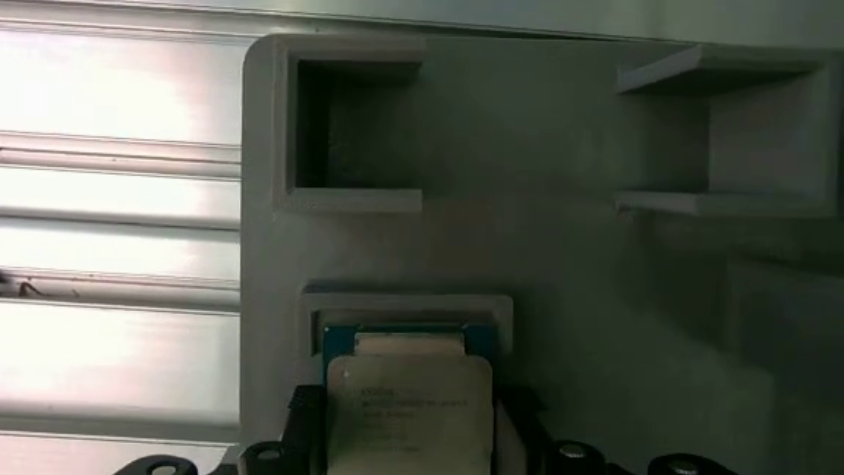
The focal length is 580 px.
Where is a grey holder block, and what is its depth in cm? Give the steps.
Location: (774, 109)
Edges: (728, 53), (728, 216)
Apparent size = 216 - 53 = 163 px
Real size ≈ 3.6 cm
Distance from the camera = focal length × real size / apparent size = 580 × 3.6 / 163 = 12.8 cm
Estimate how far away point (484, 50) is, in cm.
16.4
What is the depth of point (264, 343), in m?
0.164
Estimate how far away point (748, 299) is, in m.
0.162
